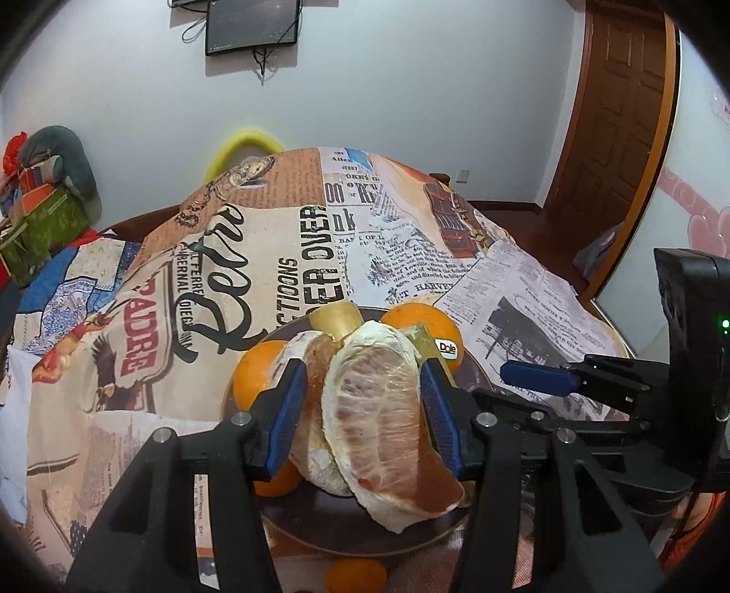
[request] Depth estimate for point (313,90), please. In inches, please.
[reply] 40.4 inches
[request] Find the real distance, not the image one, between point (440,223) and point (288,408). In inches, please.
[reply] 15.6 inches
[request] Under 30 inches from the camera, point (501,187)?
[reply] no
